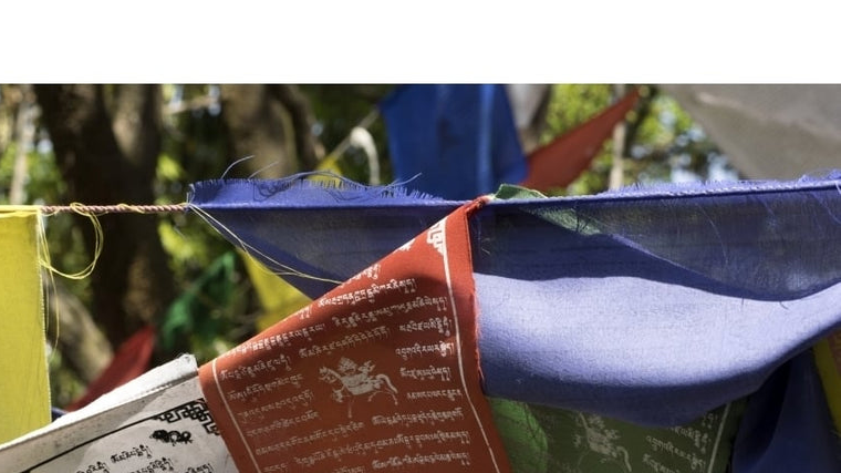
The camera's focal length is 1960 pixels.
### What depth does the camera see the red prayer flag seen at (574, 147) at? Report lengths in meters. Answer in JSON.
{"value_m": 2.52}

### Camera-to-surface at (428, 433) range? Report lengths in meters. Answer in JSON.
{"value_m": 1.23}

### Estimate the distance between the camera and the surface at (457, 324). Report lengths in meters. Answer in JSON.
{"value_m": 1.19}

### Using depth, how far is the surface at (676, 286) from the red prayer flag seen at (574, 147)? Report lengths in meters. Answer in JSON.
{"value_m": 1.37}

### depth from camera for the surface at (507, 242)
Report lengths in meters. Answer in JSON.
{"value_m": 1.21}

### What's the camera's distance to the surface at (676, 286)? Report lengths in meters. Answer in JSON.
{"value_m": 1.19}

